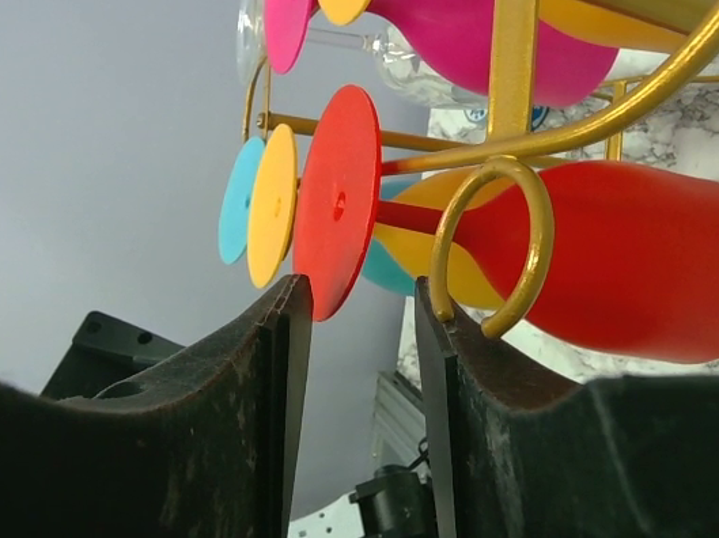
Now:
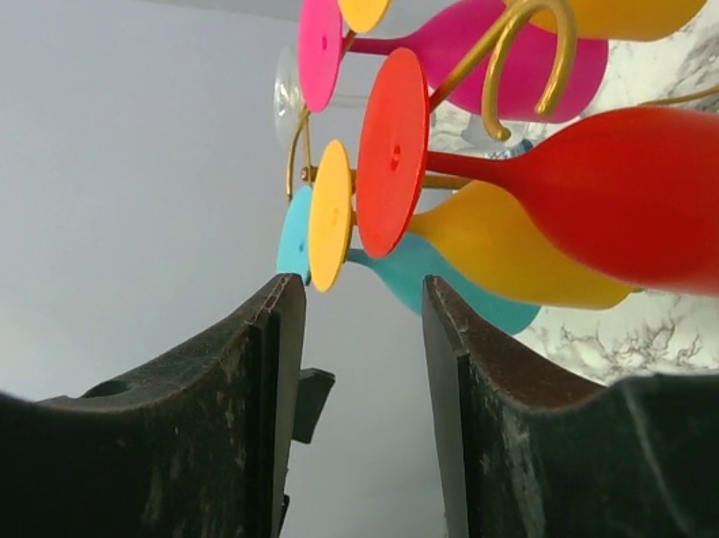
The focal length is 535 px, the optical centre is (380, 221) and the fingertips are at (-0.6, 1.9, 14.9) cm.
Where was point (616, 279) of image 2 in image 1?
[560, 339]
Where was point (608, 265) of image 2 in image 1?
[554, 331]
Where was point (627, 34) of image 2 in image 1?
[638, 46]
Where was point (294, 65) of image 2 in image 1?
out of view
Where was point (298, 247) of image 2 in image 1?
[244, 202]
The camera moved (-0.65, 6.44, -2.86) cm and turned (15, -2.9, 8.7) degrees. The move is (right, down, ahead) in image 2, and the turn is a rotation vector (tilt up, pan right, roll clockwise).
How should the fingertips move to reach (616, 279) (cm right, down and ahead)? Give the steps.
Match in image 1: (560, 339)
Lens distortion: small
Corrected for the turn = (560, 339) rotated by (-15, 2.9, -8.7) degrees = (638, 467)
Disparity in y = 467 − 279 = 188 px
Pixels from centre = 467 − 221 = 246 px
Depth = (focal length × move down − pixels from centre × move ahead) / disparity = (535 × 6.44 − 246 × (-2.86)) / 188 = (3445.4 − (-703.56)) / 188 = 4148.96 / 188 = 22.1 cm
Right of the camera = (x − centre x) × depth / focal length = (616 − 380) × 22.1 / 535 = 9.7 cm
Down from the camera = (y − centre y) × depth / focal length = (279 − 221) × 22.1 / 535 = 2.4 cm
Offset = (right, down, depth) − fingertips = (9.7, 2.4, 22.1) − (-0.6, 1.9, 14.9) = (10.3, 0.5, 7.2) cm
Between the fingers? no
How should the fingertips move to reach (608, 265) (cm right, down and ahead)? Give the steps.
Match in image 1: (554, 331)
Lens distortion: small
Corrected for the turn = (554, 331) rotated by (-15, 2.9, -8.7) degrees = (629, 458)
Disparity in y = 458 − 265 = 193 px
Pixels from centre = 458 − 221 = 237 px
Depth = (focal length × move down − pixels from centre × move ahead) / disparity = (535 × 6.44 − 237 × (-2.86)) / 193 = (3445.4 − (-677.82)) / 193 = 4123.22 / 193 = 21.4 cm
Right of the camera = (x − centre x) × depth / focal length = (608 − 380) × 21.4 / 535 = 9.1 cm
Down from the camera = (y − centre y) × depth / focal length = (265 − 221) × 21.4 / 535 = 1.8 cm
Offset = (right, down, depth) − fingertips = (9.1, 1.8, 21.4) − (-0.6, 1.9, 14.9) = (9.7, -0.1, 6.5) cm
Between the fingers? no
